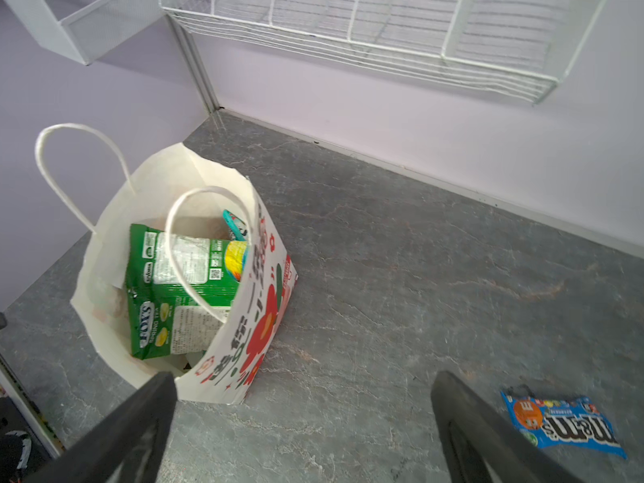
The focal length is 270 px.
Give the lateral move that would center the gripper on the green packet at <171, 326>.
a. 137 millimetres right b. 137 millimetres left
b.
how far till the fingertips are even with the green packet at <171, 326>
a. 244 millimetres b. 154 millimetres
b.
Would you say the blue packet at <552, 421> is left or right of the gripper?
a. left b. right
b.
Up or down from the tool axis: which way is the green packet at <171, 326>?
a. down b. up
a.
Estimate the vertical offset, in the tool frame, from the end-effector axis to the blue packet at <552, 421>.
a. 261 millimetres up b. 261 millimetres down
b.
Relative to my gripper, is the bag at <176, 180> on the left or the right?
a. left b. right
a.
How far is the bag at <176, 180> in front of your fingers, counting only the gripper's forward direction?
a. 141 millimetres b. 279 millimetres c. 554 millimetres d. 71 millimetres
b.
